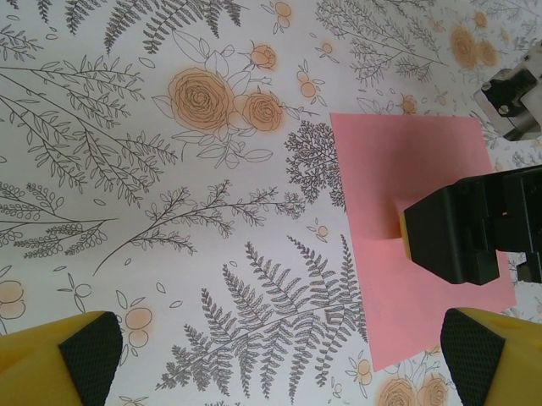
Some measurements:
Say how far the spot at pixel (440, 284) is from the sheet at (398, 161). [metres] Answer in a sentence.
The estimated distance from the sheet at (398, 161) to the spot at pixel (440, 284) is 0.11 m.
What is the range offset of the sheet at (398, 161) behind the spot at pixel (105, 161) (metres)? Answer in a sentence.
How much farther the sheet at (398, 161) is than the spot at pixel (105, 161) from the camera: 0.10 m.
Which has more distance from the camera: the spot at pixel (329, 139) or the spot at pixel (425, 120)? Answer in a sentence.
Measured from the camera, the farther of the spot at pixel (425, 120) and the spot at pixel (329, 139) is the spot at pixel (425, 120).
